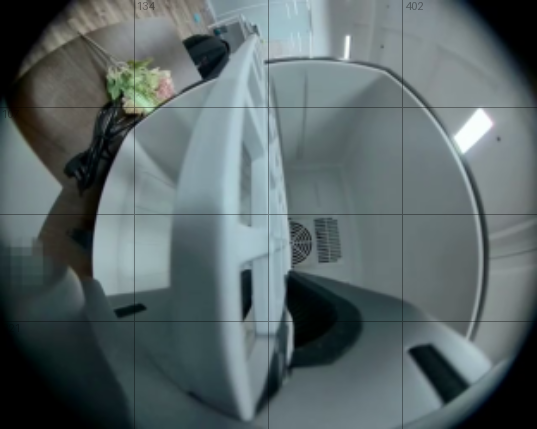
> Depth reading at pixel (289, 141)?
8.1 in
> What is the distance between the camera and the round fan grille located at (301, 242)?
9.0 in
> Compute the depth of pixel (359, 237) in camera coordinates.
8.4 in
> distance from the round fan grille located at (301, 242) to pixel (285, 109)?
8.6 in
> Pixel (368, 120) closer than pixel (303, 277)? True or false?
false
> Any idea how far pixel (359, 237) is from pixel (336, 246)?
1.9 in
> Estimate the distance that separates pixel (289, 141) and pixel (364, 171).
5.4 in
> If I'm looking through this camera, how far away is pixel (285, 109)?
5.8 in
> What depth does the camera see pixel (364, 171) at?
6.9 in
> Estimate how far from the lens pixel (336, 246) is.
8.7 in
